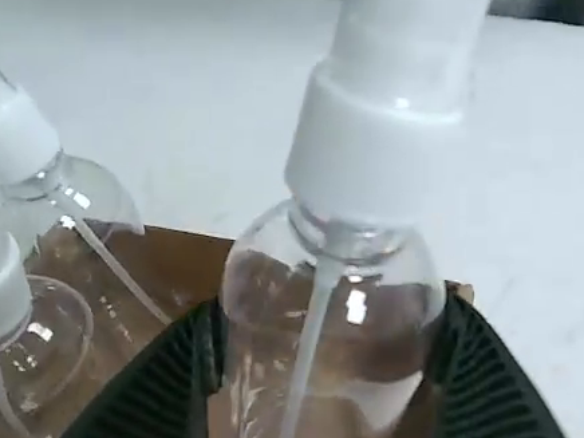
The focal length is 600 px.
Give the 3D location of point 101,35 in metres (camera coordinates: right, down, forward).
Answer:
(-0.120, -0.115, 0.394)

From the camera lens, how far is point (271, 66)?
0.375 meters

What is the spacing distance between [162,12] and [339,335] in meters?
0.343

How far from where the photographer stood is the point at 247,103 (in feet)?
1.159

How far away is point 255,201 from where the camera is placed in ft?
0.999

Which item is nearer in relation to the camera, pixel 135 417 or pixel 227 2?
pixel 135 417

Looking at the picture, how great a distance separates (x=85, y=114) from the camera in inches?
13.64

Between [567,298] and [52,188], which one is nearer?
[52,188]

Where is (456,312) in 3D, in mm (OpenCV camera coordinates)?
(36, 20, 129)

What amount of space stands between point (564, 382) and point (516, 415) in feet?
0.540

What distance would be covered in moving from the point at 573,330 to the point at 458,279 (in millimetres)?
53

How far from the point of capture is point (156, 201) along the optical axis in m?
0.306

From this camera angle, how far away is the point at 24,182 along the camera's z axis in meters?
0.161

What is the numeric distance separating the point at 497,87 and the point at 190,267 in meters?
0.227

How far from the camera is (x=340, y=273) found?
0.383 ft

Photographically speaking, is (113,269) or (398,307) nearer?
(398,307)

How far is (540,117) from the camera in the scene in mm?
342

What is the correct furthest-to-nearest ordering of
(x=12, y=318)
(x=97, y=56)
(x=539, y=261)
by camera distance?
(x=97, y=56) > (x=539, y=261) > (x=12, y=318)

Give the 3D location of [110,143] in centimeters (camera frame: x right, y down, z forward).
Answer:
(-9.7, -4.0, 33.2)

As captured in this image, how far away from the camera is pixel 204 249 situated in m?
0.228

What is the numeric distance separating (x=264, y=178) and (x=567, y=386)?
0.172m

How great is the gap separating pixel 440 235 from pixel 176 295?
0.128 m

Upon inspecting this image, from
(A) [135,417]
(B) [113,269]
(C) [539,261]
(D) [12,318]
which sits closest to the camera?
(A) [135,417]
